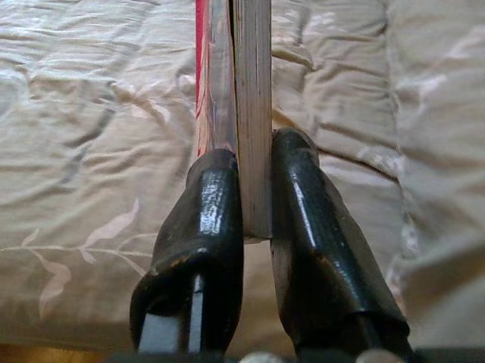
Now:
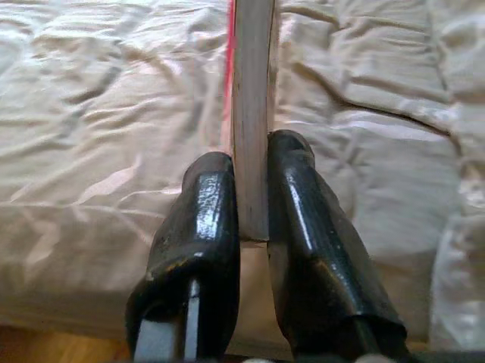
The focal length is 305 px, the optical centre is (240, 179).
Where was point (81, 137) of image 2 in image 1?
[83, 181]
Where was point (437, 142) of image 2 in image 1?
[388, 188]
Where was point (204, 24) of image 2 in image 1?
[191, 67]
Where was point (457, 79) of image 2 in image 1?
[404, 135]
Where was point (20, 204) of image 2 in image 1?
[32, 247]
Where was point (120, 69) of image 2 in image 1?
[114, 111]
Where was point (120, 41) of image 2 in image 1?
[113, 82]
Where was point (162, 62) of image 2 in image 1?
[153, 107]
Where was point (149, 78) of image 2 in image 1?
[142, 122]
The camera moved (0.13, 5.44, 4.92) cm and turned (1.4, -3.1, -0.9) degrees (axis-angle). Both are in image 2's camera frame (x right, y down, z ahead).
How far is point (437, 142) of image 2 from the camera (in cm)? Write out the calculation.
In image 1: (388, 188)
Lens distortion: small
With the camera's turn undone = (388, 188) rotated by (-1.4, 3.1, 0.9) degrees = (409, 198)
Shift in y = 198 - 142 = 56 px
Pixels from centre = 198 - 179 = 19 px
Depth = (focal length × move down - pixels from centre × move ahead) / shift = (305 × 5.44 - 19 × 4.92) / 56 = (1659.2 - 93.48) / 56 = 1565.72 / 56 = 28.0 cm
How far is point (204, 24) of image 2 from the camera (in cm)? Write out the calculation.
In image 1: (191, 67)
Lens distortion: small
With the camera's turn undone = (191, 67) rotated by (-1.4, 3.1, 0.9) degrees = (210, 76)
Shift in y = 76 - 24 = 52 px
Pixels from centre = 76 - 179 = -103 px
Depth = (focal length × move down - pixels from centre × move ahead) / shift = (305 × 5.44 - (-103) × 4.92) / 52 = (1659.2 - (-506.76)) / 52 = 2165.96 / 52 = 41.7 cm
